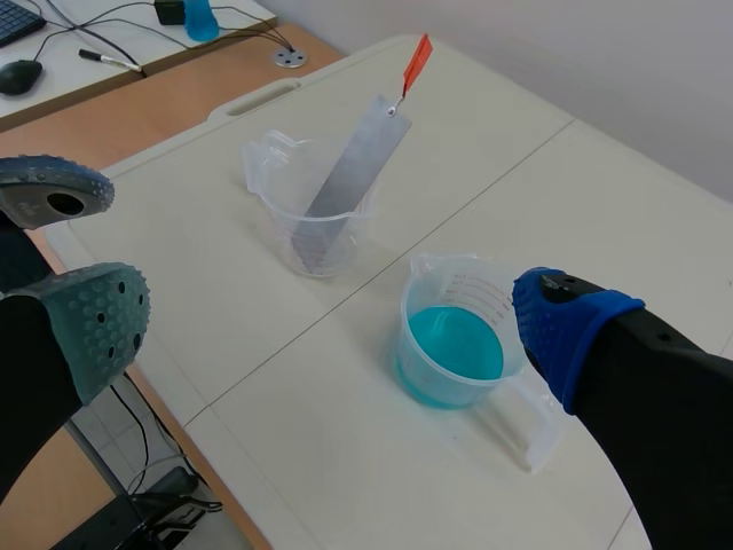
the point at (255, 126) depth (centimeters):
49.7
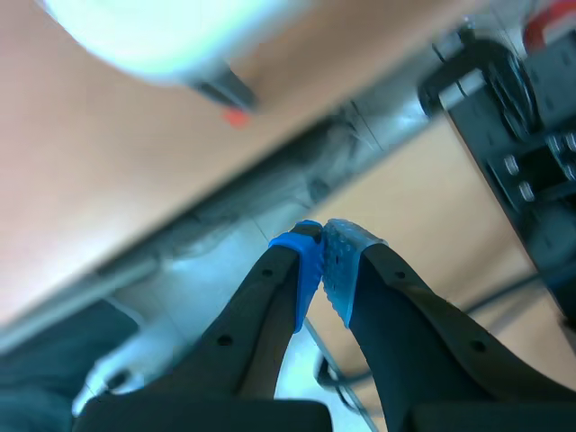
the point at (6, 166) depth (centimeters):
43.4
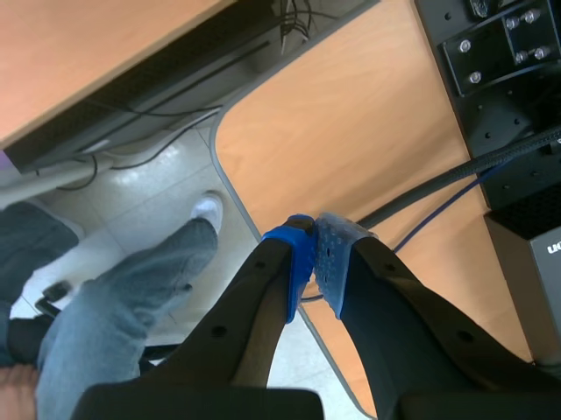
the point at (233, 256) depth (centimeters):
122.1
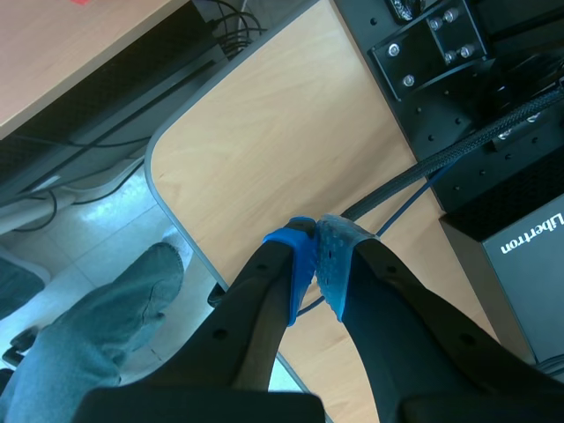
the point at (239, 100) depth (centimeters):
32.8
